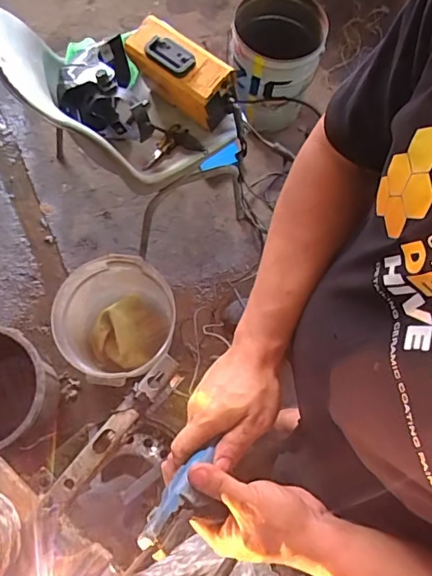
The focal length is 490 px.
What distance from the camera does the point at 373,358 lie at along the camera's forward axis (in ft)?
1.180

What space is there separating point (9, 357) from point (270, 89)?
1133 millimetres

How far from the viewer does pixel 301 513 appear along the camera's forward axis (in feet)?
1.403

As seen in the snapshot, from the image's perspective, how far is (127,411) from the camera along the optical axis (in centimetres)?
55.7

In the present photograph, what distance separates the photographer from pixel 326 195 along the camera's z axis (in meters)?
0.479

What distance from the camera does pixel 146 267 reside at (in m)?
1.315

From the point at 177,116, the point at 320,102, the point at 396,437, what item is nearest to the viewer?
the point at 396,437

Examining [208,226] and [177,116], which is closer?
[177,116]

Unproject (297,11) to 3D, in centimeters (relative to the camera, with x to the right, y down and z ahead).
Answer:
(26.6, -89.8, 153.8)

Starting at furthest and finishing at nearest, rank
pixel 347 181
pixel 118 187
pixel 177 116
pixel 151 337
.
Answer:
pixel 118 187 > pixel 151 337 > pixel 177 116 > pixel 347 181

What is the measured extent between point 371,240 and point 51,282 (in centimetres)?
137.8

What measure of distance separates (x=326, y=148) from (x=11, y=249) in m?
1.393

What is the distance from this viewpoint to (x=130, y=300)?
1.520 metres

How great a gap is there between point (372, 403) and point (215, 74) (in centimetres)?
95.7

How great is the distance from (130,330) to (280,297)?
1.068m

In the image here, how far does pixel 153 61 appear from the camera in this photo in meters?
1.152

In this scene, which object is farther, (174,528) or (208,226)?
(208,226)

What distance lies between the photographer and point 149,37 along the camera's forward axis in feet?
3.763

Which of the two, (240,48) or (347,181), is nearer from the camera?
(347,181)

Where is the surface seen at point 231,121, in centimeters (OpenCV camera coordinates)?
(4.1, -44.8, 128.5)

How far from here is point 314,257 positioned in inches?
19.39

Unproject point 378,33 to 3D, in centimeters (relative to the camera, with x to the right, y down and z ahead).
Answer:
(66.8, -105.1, 195.9)

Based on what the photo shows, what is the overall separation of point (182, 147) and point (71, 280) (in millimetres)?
461
